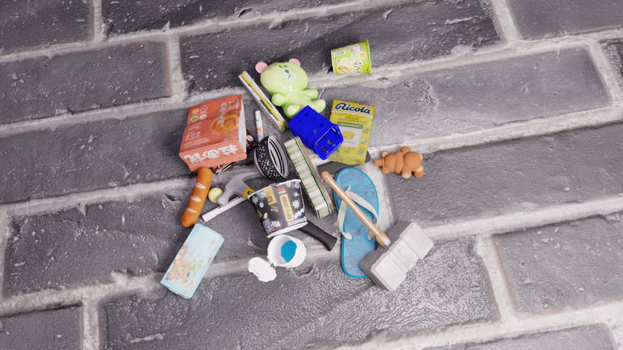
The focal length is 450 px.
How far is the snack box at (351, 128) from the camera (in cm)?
122.6
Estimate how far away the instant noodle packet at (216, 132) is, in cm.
121.7
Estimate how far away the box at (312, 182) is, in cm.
115.8
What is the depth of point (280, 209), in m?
1.034
